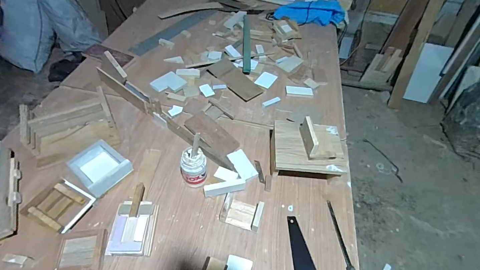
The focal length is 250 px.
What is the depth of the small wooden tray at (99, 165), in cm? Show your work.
Endpoints: (81, 182), (118, 152)
Actual span ≈ 15.1 cm
Apparent span = √((118 − 81)² + (182 − 152)²) = 48 px
Depth = focal length × actual span ÷ apparent span = 250 × 15.1 ÷ 48 = 78.6 cm
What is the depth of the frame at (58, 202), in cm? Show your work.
Endpoints: (20, 212), (96, 198)
Actual span ≈ 21.9 cm
Apparent span = √((96 − 20)² + (212 − 198)²) = 77 px
Depth = focal length × actual span ÷ apparent span = 250 × 21.9 ÷ 77 = 71.1 cm
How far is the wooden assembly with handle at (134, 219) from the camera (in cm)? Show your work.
Endpoints: (141, 182), (127, 255)
Actual span ≈ 21.1 cm
Apparent span = √((141 − 127)² + (255 − 182)²) = 74 px
Depth = focal length × actual span ÷ apparent span = 250 × 21.1 ÷ 74 = 71.3 cm
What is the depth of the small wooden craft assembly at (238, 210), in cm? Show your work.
Endpoints: (222, 206), (261, 217)
Actual span ≈ 12.3 cm
Apparent span = √((261 − 222)² + (217 − 206)²) = 41 px
Depth = focal length × actual span ÷ apparent span = 250 × 12.3 ÷ 41 = 75.0 cm
